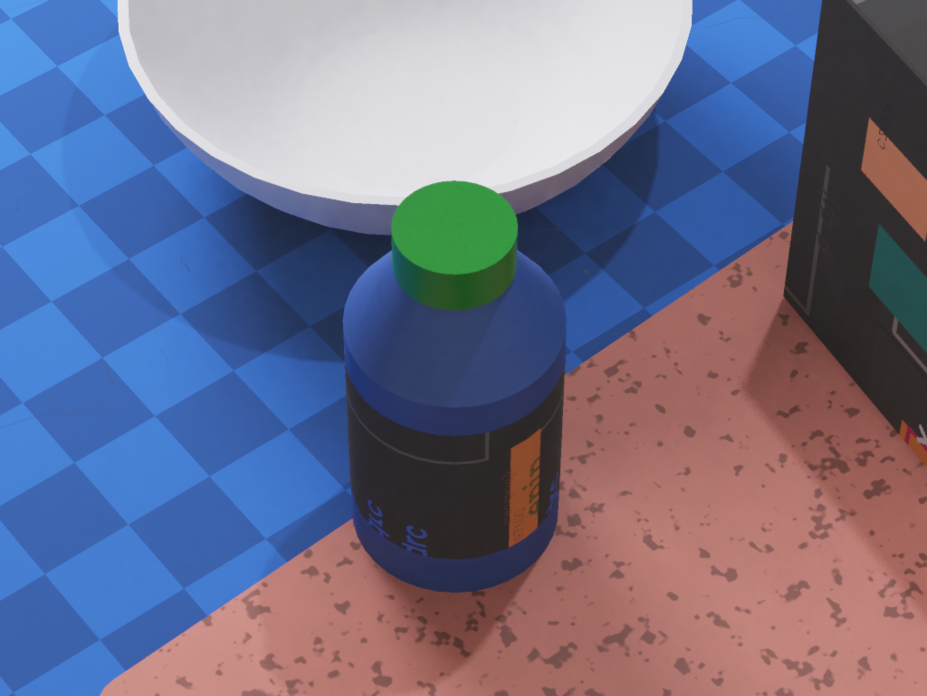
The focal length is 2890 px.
Which sits further from the lens, the bottle seen at 454,395 or the bowl seen at 401,93? the bowl
If you measured straight from the point at 150,507 to the bowl seen at 401,93 with a ruler, what would you get? around 16.4 centimeters
Measure how far the bottle seen at 454,395 and the point at 905,416 are from each other. around 14.8 centimeters
Measure the point at 613,584 to the point at 386,244, straight line. around 13.4 centimeters
Give the depth of the point at 327,226 relative to the camera. around 80.5 centimeters
what depth is the point at 657,565 at around 75.8 centimeters
